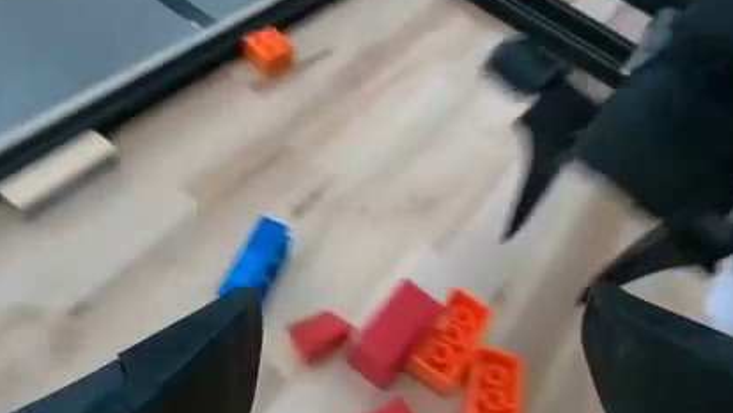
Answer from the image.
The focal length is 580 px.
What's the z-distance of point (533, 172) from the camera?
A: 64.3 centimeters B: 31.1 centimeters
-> B
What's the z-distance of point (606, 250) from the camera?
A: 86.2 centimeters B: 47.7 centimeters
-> B
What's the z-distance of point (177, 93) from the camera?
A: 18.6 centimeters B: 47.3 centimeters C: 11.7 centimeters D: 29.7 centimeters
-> B
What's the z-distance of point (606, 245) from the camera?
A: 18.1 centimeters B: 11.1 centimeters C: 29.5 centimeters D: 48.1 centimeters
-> D
